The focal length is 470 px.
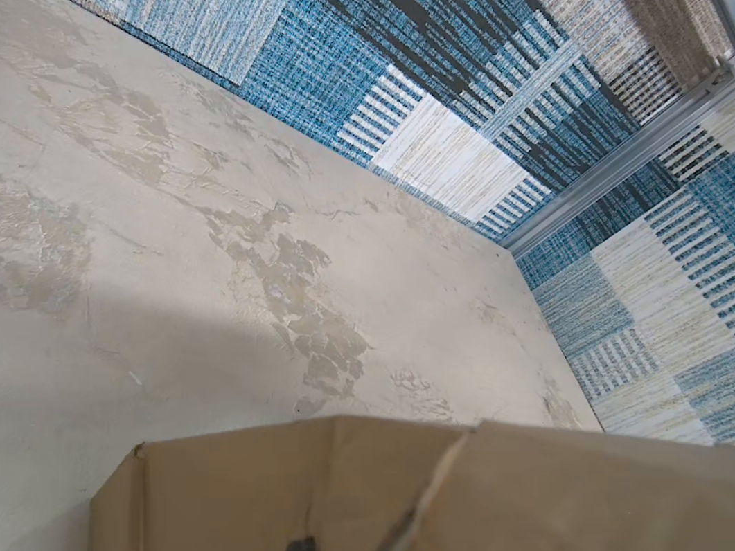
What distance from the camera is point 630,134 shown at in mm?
780

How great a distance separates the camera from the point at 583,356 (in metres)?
0.769

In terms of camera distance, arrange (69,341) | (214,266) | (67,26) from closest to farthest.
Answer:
(69,341) → (214,266) → (67,26)

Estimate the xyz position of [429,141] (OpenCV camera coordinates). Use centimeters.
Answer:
(8.1, -17.4, 67.6)

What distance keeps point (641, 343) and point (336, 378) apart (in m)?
0.558

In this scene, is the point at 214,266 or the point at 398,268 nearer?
the point at 214,266

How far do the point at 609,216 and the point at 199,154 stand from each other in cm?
66.9

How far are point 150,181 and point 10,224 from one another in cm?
10.8

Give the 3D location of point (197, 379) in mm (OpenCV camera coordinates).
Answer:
(-102, 58, 264)

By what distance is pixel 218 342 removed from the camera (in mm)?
291

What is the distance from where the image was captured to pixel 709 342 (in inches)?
26.25

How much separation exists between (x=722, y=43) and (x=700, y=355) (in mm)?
389

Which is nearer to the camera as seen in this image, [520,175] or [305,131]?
[305,131]

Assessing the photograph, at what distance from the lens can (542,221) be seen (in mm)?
855

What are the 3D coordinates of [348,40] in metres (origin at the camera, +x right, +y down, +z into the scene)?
(-0.025, -0.245, 0.535)

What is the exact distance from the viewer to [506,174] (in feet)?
2.518

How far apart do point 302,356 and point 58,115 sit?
230 mm

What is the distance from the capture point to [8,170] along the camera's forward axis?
0.829 feet

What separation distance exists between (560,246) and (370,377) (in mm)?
579

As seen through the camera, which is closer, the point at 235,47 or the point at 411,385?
the point at 411,385

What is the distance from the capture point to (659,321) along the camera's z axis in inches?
28.08

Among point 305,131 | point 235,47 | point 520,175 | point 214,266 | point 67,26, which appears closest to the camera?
point 214,266

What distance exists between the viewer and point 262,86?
1.765ft
